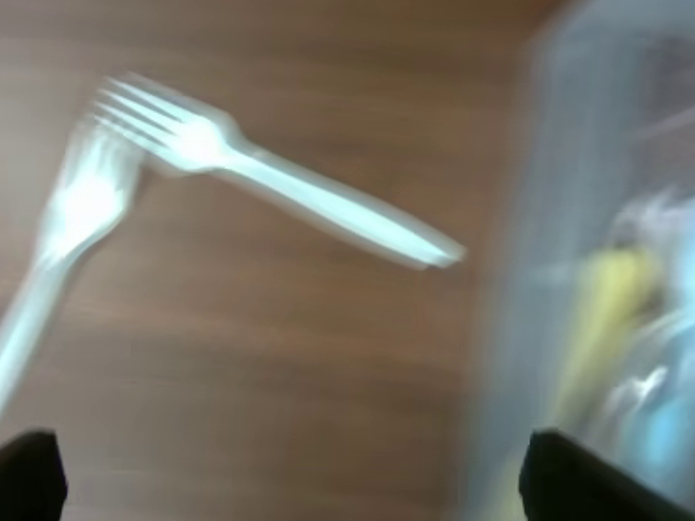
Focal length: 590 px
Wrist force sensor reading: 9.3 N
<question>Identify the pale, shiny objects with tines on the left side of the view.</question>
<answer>They are two forks that look like white plastic.</answer>
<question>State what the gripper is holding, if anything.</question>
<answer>Nothing</answer>
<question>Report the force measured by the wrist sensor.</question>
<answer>9.3 N</answer>
<question>If I'm looking through this camera, how far away is the spot at (677, 374) (meters)? Answer in a sentence.</question>
<answer>The spot at (677, 374) has a depth from the camera of 0.305 m.</answer>
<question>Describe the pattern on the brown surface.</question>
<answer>It has a streaky, wood-grain pattern.</answer>
<question>Is the long fork at pixel (44, 293) less than 0.1 m from the camera?</question>
<answer>no</answer>
